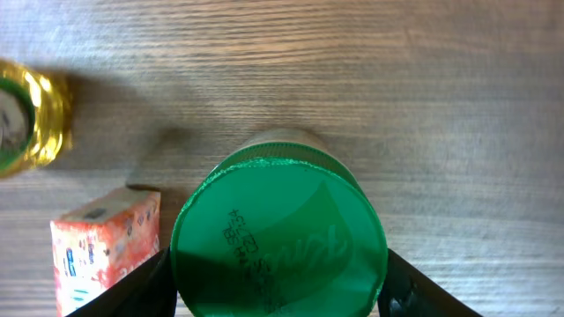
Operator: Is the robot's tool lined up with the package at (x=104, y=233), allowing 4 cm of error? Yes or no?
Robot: No.
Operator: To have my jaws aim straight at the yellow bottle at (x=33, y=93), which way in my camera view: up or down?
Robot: Up.
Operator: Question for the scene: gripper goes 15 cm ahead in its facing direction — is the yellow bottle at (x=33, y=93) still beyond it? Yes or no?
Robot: No.
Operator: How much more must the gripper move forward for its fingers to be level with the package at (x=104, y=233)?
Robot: 2.5 cm.
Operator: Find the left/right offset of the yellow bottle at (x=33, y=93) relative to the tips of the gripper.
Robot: 12.6 cm to the left.
